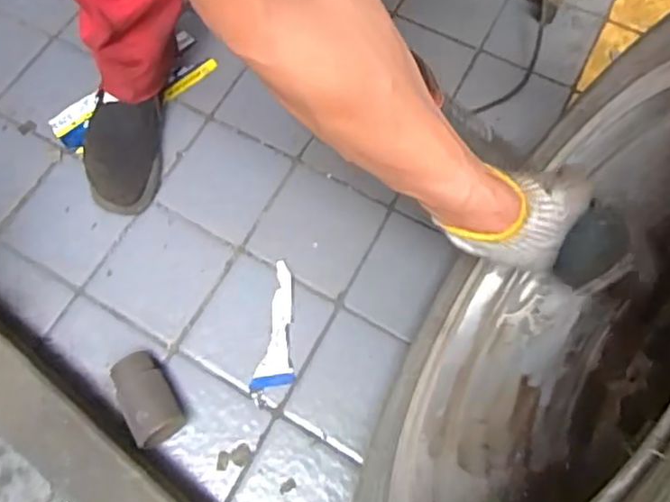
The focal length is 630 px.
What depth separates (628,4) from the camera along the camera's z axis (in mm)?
991

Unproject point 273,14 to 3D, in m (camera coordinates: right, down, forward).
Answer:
(-0.032, -0.122, 0.307)

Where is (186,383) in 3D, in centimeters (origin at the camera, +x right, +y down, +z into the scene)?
(-18.6, 15.9, 80.6)

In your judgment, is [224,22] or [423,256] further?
[423,256]

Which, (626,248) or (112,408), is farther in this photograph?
(112,408)

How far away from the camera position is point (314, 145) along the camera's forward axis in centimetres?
90.1

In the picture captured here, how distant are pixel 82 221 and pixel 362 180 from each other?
39.6 centimetres

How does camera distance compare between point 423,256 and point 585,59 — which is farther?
point 585,59

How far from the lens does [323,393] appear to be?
0.802 m

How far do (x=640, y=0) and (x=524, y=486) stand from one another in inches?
31.73

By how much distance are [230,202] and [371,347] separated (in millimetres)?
280

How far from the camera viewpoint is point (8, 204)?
0.884 metres

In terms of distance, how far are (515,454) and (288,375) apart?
0.962 ft

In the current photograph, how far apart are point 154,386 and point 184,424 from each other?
0.064 m

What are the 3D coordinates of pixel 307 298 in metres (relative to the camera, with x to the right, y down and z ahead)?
(-0.038, 0.058, 0.841)

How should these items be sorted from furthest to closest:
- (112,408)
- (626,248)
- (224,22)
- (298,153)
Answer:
1. (298,153)
2. (112,408)
3. (626,248)
4. (224,22)

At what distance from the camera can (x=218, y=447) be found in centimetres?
78.1

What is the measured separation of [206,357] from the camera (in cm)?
81.7

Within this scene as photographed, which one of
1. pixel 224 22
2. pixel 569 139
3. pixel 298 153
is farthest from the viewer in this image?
pixel 298 153

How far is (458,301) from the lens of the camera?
0.715 m

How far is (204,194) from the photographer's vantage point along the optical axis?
892mm

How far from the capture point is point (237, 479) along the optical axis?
0.772m

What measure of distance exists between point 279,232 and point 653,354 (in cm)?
48.5
